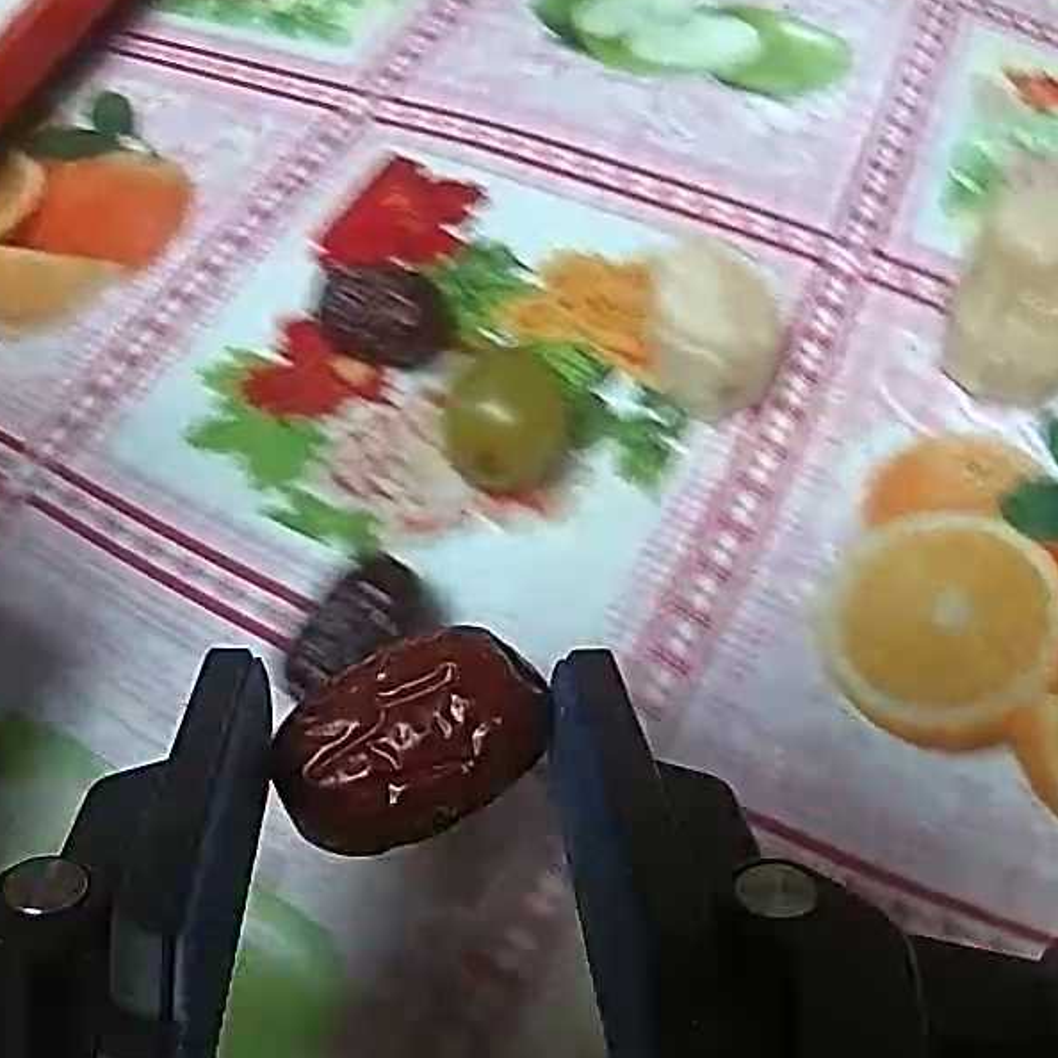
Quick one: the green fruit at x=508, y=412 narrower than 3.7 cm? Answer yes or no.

Yes

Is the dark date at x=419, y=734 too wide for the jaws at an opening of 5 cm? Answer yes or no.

No

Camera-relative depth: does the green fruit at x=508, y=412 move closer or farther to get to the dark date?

Closer

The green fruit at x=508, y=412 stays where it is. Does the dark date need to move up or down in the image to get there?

Up

